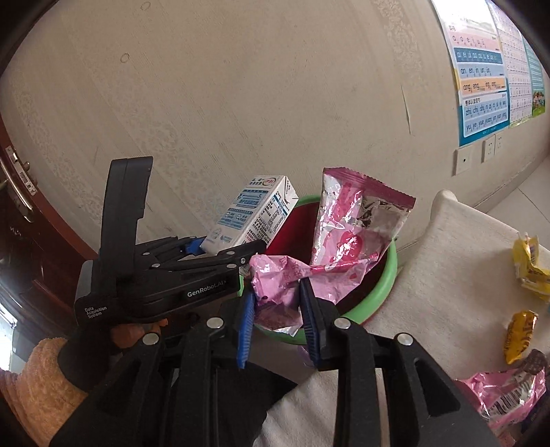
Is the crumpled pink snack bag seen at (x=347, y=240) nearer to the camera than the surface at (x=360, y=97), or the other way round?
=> the crumpled pink snack bag seen at (x=347, y=240)
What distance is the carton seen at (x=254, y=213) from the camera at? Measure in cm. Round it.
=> 20cm
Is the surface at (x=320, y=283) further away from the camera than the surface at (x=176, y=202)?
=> nope
